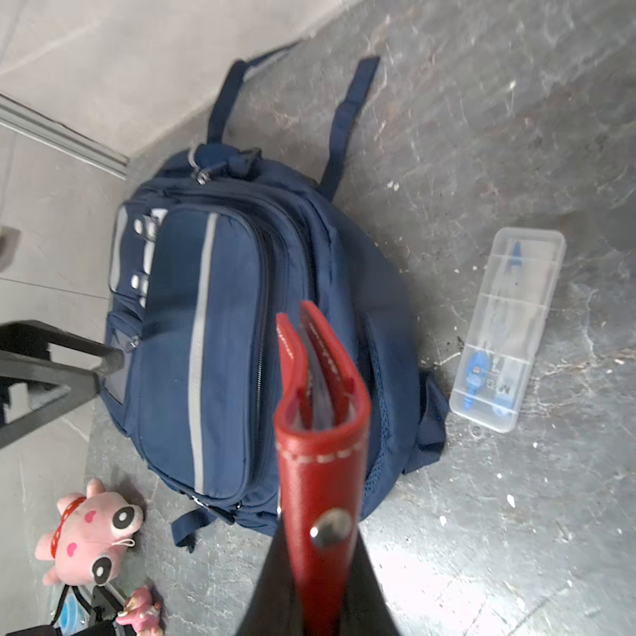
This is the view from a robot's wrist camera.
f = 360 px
Query: Give an estimate of the overall length of the plastic case. In inches, please. No need to be exact.
Result: 5
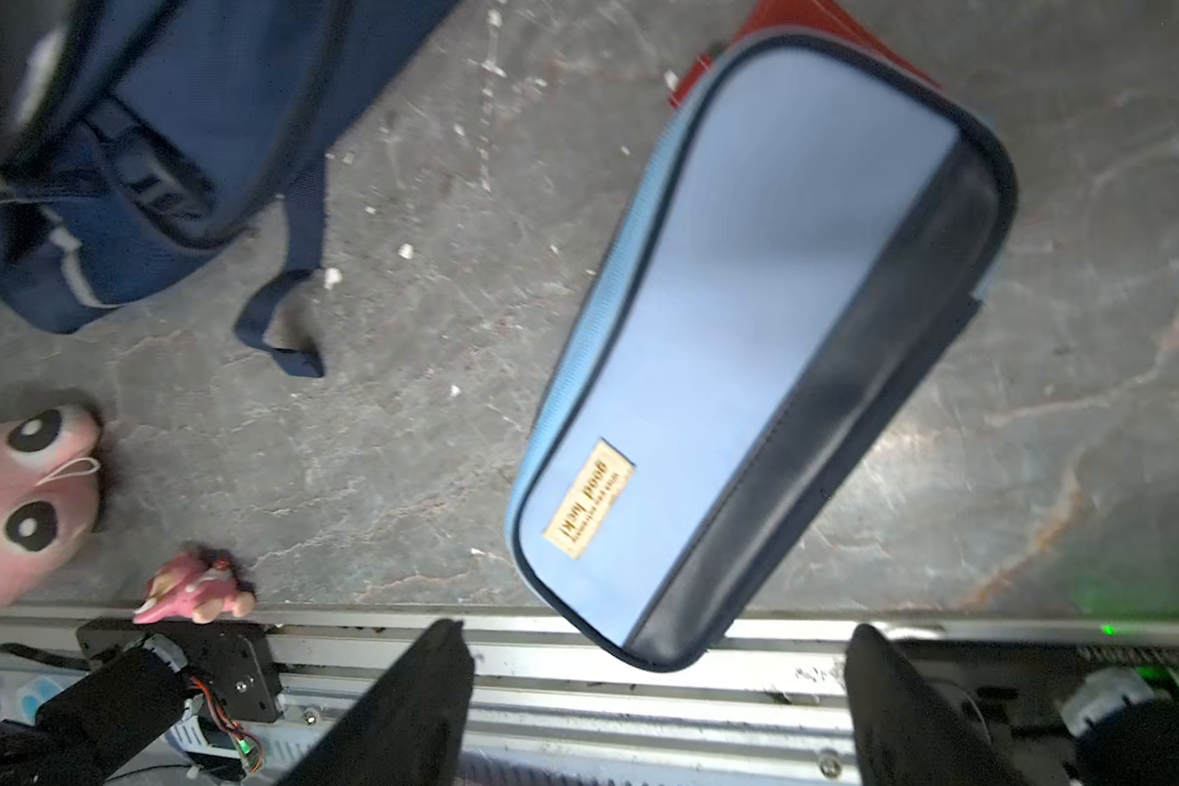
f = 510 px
Query: Give an estimate of the overall length of the pencil case. In inches, please. No need to be exact.
Result: 9
